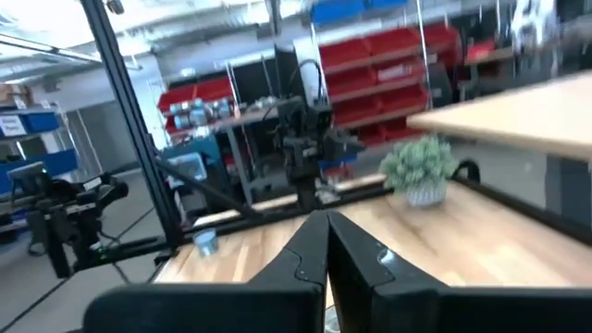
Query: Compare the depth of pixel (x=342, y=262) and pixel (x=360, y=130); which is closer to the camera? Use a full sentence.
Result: Weighing pixel (x=342, y=262) against pixel (x=360, y=130) for camera distance, the nearer is pixel (x=342, y=262).
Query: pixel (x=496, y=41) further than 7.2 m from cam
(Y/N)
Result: N
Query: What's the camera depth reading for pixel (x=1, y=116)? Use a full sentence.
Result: Pixel (x=1, y=116) lies at roughly 2.71 m from the camera.
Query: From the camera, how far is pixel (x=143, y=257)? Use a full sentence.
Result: By my estimate, pixel (x=143, y=257) is 0.78 m from the camera.
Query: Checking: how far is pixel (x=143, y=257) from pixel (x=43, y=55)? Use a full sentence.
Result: The straight-line distance between pixel (x=143, y=257) and pixel (x=43, y=55) is 4.64 m.
